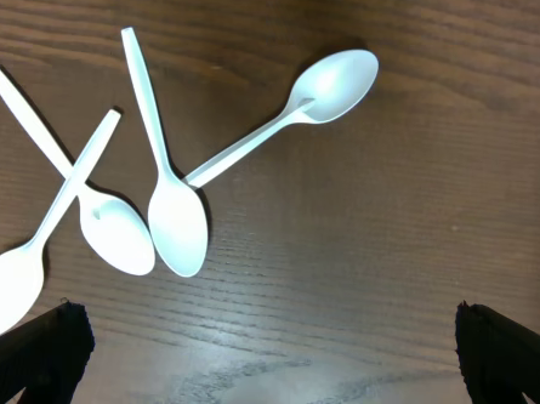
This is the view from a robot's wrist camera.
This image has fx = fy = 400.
Query: The white utensil at (7, 286): how far in front of the fingers, along the direction the hand points?
(A) 2.8 centimetres
(B) 6.0 centimetres
(C) 1.3 centimetres
(D) 12.9 centimetres
Result: D
Query: Q: lateral offset of the white utensil at (7, 286) from the end effector's fingertips.
(A) right 17.1 centimetres
(B) left 17.1 centimetres
Result: B
